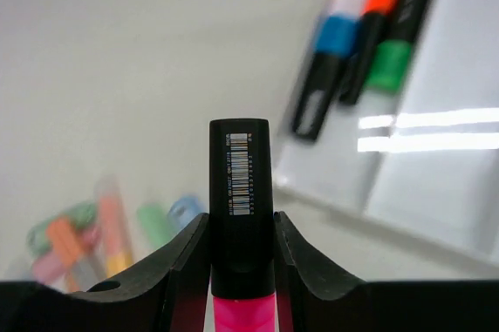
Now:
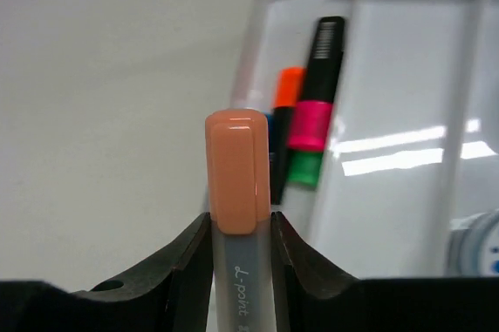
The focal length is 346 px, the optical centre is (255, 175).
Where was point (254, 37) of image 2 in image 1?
out of view
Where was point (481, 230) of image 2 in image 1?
out of view
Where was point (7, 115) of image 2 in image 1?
[76, 15]
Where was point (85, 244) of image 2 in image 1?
[151, 139]
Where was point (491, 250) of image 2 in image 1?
out of view
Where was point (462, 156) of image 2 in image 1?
out of view
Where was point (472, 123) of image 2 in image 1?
out of view
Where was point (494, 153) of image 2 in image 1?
out of view
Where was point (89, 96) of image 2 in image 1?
out of view
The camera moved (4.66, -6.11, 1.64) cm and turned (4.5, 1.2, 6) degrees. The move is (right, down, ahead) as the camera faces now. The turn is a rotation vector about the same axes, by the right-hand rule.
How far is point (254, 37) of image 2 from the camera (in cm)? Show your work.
Match in image 1: out of view, so can't triangulate
Depth ≈ 29.8 cm
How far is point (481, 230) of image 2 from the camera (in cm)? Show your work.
Match in image 1: out of view, so can't triangulate
Depth ≈ 16.6 cm
